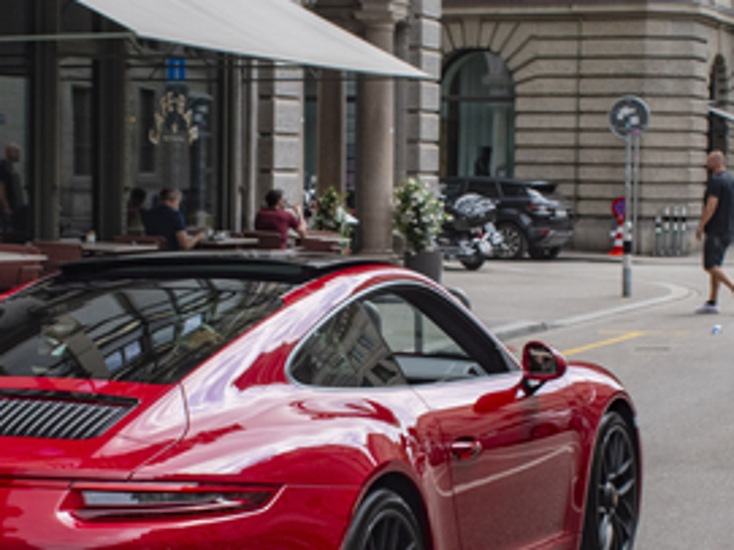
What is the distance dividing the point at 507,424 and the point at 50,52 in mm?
15266

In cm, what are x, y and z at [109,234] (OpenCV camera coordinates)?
(-295, -46, 2194)

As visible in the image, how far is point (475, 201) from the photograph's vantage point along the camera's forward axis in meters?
36.2

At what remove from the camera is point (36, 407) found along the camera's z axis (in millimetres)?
4986

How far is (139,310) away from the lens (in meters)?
5.56

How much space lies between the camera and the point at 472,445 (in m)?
5.97

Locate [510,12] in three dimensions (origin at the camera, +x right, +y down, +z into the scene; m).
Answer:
(3.30, -6.03, 44.50)

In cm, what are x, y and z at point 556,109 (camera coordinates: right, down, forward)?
(436, -379, 4439)

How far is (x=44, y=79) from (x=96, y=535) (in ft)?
54.9

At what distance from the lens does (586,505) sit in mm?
7011

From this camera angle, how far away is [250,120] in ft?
78.0

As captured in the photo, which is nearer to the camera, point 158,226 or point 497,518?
point 497,518

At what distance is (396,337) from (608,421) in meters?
1.03

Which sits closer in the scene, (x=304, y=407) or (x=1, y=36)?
(x=304, y=407)

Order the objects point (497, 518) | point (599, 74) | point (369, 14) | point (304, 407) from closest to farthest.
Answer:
point (304, 407) → point (497, 518) → point (369, 14) → point (599, 74)

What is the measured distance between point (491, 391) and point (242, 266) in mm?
1016

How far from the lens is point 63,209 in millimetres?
21123

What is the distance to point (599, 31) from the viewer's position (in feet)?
144

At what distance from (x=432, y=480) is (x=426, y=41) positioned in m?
23.9

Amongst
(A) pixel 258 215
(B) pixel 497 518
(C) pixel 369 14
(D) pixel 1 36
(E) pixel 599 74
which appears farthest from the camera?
(E) pixel 599 74

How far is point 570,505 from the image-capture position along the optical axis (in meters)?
6.86

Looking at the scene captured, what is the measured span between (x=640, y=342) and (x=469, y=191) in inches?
716

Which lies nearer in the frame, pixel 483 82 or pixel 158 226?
pixel 158 226
